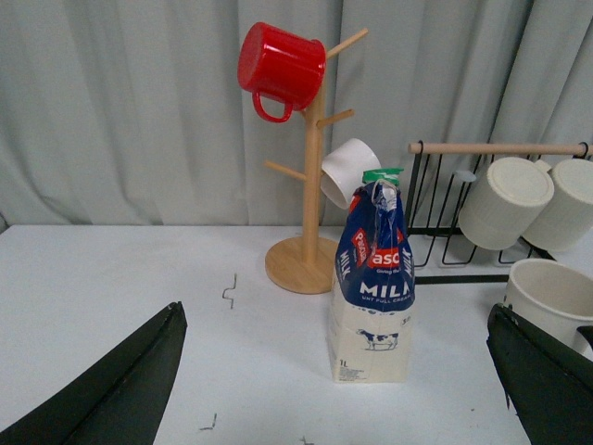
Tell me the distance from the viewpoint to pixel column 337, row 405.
14.0 inches
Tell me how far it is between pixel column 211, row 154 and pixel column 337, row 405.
14.6 inches
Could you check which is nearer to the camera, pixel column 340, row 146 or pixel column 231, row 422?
Pixel column 231, row 422
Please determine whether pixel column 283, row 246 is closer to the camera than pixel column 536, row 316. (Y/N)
N
